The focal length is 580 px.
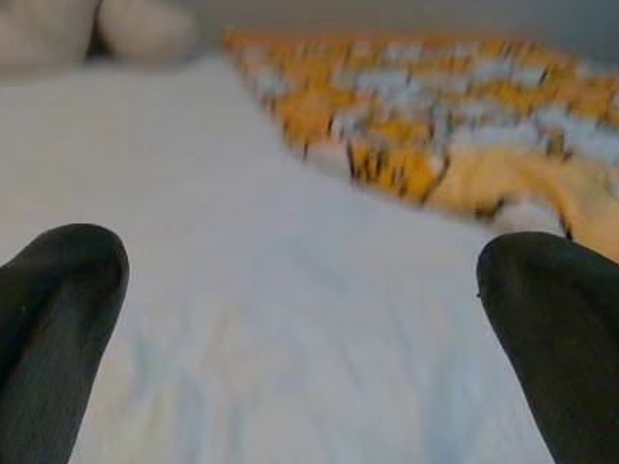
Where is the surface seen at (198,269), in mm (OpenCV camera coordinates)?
(-96, 33, 497)

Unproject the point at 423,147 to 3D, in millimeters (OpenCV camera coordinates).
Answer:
(145, -109, 754)

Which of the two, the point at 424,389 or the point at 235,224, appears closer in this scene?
the point at 424,389

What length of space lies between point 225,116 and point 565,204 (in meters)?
0.498

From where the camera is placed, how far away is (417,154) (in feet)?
2.262

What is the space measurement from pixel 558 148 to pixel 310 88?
40.7 centimetres

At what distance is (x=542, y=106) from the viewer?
0.951 meters

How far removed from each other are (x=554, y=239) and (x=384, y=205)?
20.89 inches

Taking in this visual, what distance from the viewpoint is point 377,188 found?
25.82 inches

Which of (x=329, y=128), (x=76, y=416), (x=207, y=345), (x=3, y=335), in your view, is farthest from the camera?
(x=329, y=128)

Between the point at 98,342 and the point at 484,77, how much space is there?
3.691 ft

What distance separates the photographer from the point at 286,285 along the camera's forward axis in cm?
48.6

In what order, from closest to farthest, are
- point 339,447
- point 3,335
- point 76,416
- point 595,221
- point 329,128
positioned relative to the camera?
point 3,335 < point 76,416 < point 339,447 < point 595,221 < point 329,128

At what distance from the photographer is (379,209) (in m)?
0.615

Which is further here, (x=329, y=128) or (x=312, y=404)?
(x=329, y=128)

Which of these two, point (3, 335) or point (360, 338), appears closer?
point (3, 335)

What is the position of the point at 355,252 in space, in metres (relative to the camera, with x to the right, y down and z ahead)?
(0.041, 0.019, 0.540)

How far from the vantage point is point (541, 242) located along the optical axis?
0.319ft

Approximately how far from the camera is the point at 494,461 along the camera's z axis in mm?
356

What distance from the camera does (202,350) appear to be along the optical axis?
40.6cm

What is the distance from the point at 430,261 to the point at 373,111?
41.0 cm

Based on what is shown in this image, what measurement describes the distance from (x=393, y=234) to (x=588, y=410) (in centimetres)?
49.7

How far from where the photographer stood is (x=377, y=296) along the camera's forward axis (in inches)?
18.90
